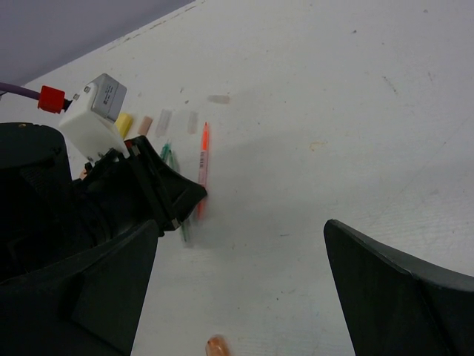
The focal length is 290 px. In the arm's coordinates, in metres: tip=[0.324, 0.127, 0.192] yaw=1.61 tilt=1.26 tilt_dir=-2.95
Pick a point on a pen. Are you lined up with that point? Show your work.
Pen: pixel (204, 141)
Where the gripper would land, going straight down: (317, 253)
Gap right in the picture ~ -0.140 m
Gap up in the picture ~ 0.158 m
Picture right, in the arm's axes = (cos(yaw), sin(yaw)) = (cos(1.61), sin(1.61)) = (-0.039, 0.999)
Picture up, in the arm's axes = (-sin(yaw), cos(yaw)) = (-0.999, -0.039)
Move = gap right * picture right + gap up * picture up = -0.140 * (-0.039, 0.999) + 0.158 * (-0.999, -0.039) = (-0.152, -0.146) m
Goal = tip + move = (0.324, 0.127) + (-0.152, -0.146) = (0.172, -0.019) m
Length of the move = sqrt((-0.152)**2 + (-0.146)**2) = 0.211 m
Lined up (within 0.02 m)? 0.211 >= 0.02, so no
